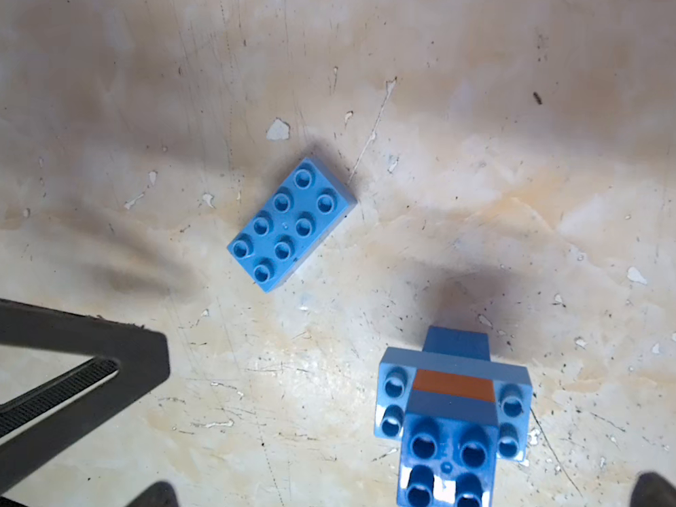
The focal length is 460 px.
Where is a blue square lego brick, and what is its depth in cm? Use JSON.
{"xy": [312, 202], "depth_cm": 23.1}
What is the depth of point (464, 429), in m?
0.151
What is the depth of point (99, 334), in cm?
14.3
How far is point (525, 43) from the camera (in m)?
0.226
